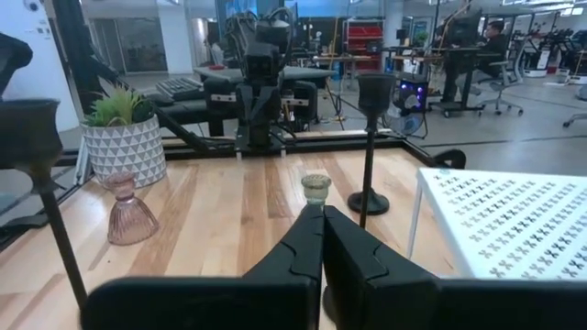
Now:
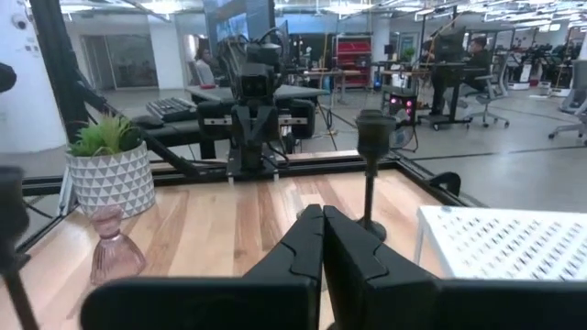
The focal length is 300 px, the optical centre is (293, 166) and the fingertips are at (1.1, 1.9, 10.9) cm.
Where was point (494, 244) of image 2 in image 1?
[492, 202]
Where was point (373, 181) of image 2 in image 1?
[373, 145]
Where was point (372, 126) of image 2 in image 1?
[373, 80]
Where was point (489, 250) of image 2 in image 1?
[486, 209]
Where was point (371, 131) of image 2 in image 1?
[372, 86]
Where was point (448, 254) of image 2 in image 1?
[446, 213]
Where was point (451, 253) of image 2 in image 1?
[450, 211]
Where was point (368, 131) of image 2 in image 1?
[368, 86]
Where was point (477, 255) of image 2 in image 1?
[474, 214]
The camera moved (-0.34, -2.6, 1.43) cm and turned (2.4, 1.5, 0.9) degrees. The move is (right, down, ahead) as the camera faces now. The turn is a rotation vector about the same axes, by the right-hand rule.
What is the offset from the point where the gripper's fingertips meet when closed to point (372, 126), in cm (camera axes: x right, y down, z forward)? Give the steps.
Match in image 1: (373, 80)
Lens distortion: small
Without the rotation = (373, 80) rotated by (-2.4, -1.5, -0.9) degrees = (363, 93)
Parallax in y = 93 - 126 = -33 px
Pixels from centre = 93 - 166 = -73 px
Depth = (focal length × move down - pixels from centre × move ahead) / parallax = (300 × (-2.6) - (-73) × 1.43) / (-33) = (-780 - (-104.39)) / (-33) = -675.61 / (-33) = 20.5 cm
Right of the camera = (x - centre x) × depth / focal length = (372 - 293) × 20.5 / 300 = 5.4 cm
Down from the camera = (y - centre y) × depth / focal length = (126 - 166) × 20.5 / 300 = -2.7 cm
From the fingertips = (right, down, depth) - fingertips = (5.4, -2.7, 20.5) - (1.1, 1.9, 10.9) = (4.3, -4.6, 9.6) cm
Between the fingers? no
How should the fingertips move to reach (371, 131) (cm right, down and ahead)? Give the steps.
Match in image 1: (372, 86)
Lens distortion: small
Without the rotation = (372, 86) rotated by (-2.4, -1.5, -0.9) degrees = (362, 99)
Parallax in y = 99 - 131 = -32 px
Pixels from centre = 99 - 166 = -67 px
Depth = (focal length × move down - pixels from centre × move ahead) / parallax = (300 × (-2.6) - (-67) × 1.43) / (-32) = (-780 - (-95.81)) / (-32) = -684.19 / (-32) = 21.4 cm
Right of the camera = (x - centre x) × depth / focal length = (371 - 293) × 21.4 / 300 = 5.6 cm
Down from the camera = (y - centre y) × depth / focal length = (131 - 166) × 21.4 / 300 = -2.5 cm
From the fingertips = (right, down, depth) - fingertips = (5.6, -2.5, 21.4) - (1.1, 1.9, 10.9) = (4.5, -4.4, 10.5) cm
Between the fingers? no
